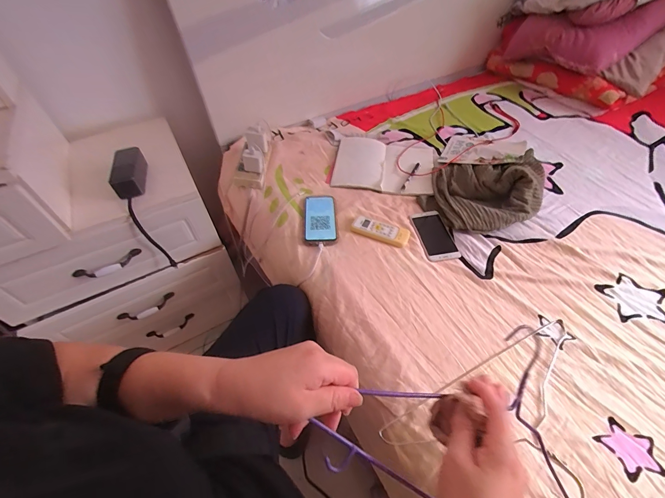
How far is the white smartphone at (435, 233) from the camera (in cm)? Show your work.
Opposite edges: (424, 212), (445, 260)
Physical span across the view ≈ 12.3 cm
Span in the image = √((445 - 424)² + (260 - 212)²) = 52 px
Focal length ≈ 320 px
Depth = focal length × physical span / span in the image = 320 × 12.3 / 52 = 75.7 cm
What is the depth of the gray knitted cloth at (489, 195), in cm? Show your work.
Opposite edges: (418, 202), (545, 177)
Physical span across the view ≈ 31.9 cm
Span in the image = √((545 - 418)² + (202 - 177)²) = 129 px
Depth = focal length × physical span / span in the image = 320 × 31.9 / 129 = 79.1 cm
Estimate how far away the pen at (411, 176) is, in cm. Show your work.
Opposite edges: (419, 162), (401, 191)
Physical span across the view ≈ 9.5 cm
Span in the image = √((419 - 401)² + (191 - 162)²) = 34 px
Depth = focal length × physical span / span in the image = 320 × 9.5 / 34 = 89.4 cm
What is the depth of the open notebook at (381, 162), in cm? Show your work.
Opposite edges: (334, 164), (431, 175)
Physical span across the view ≈ 27.7 cm
Span in the image = √((431 - 334)² + (175 - 164)²) = 98 px
Depth = focal length × physical span / span in the image = 320 × 27.7 / 98 = 90.4 cm
